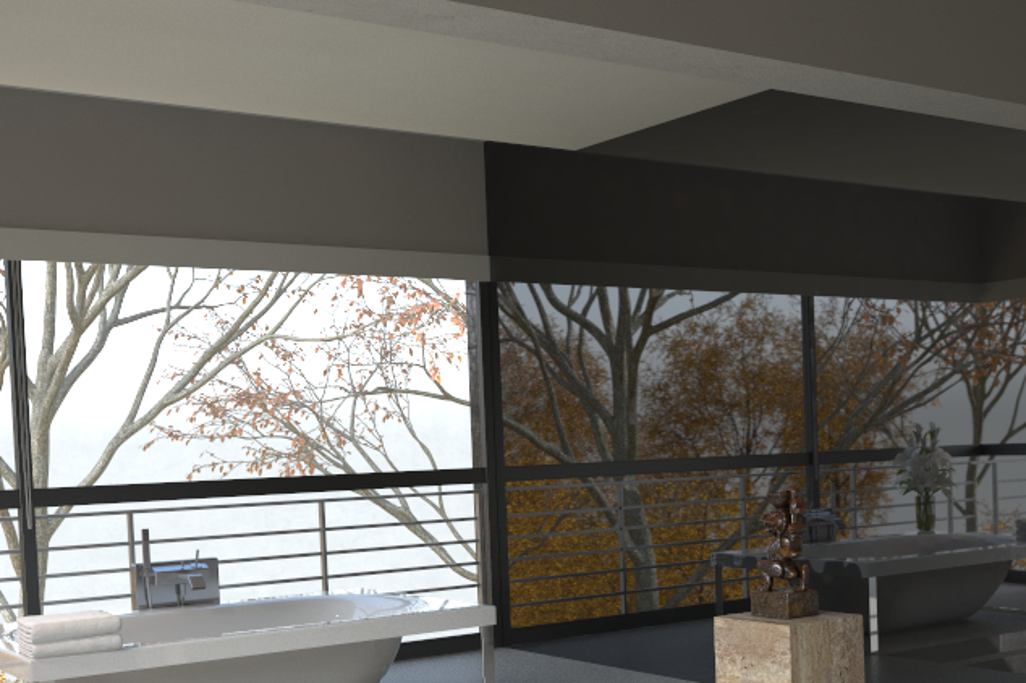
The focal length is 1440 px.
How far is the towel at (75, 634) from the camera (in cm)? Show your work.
Opposite edges: (16, 639), (120, 629)
Real size ≈ 39.3 cm
Size in pixels = sqrt((120 - 16)^2 + (639 - 629)^2) = 104 px
Depth = focal length * real size / size in pixels = 1440 * 39.3 / 104 = 544.2 cm
